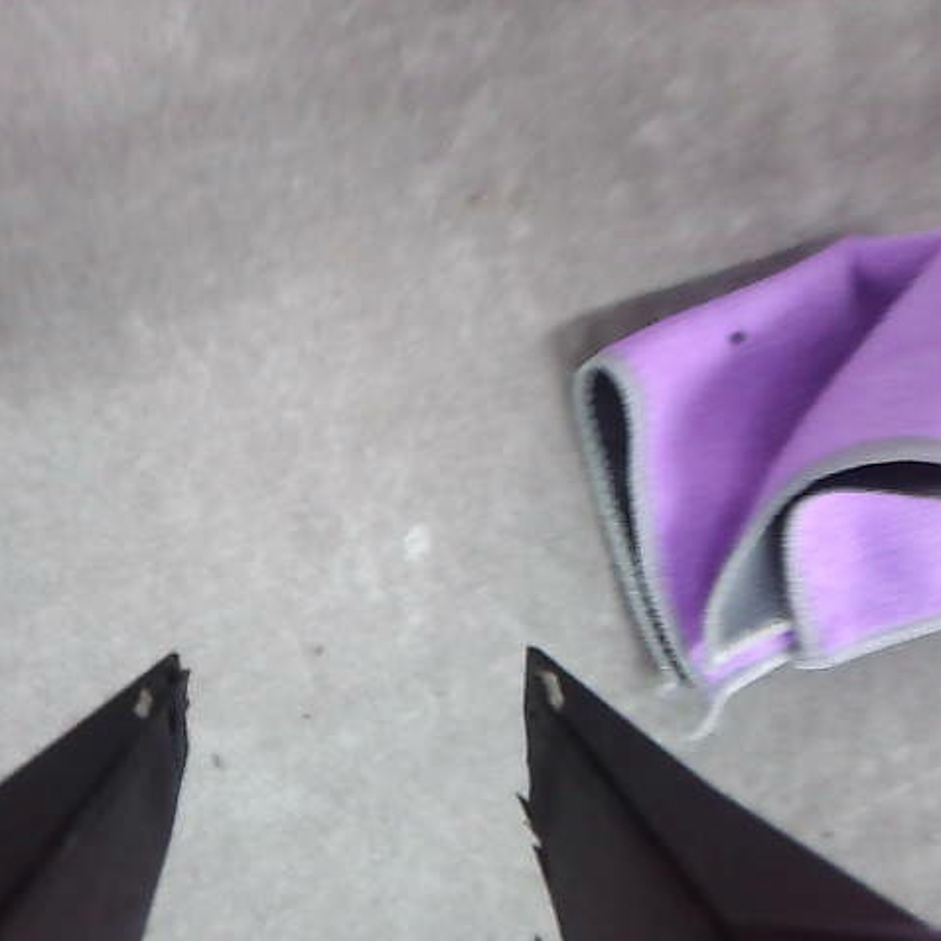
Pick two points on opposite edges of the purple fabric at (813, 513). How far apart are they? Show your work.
Actual span ~ 12.5 cm
Endpoints: (760, 283), (846, 656)
Apparent span = sqrt((846 - 760)**2 + (656 - 283)**2) = 383 px
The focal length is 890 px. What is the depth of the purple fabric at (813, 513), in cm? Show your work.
Distance = focal length * actual span / apparent span = 890 * 12.5 / 383 = 29.0 cm
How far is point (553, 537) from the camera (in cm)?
28.5
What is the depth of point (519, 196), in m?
0.273
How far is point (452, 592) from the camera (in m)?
0.278
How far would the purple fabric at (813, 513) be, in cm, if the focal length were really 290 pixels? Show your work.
Distance = focal length * actual span / apparent span = 290 * 12.5 / 383 = 9.5 cm
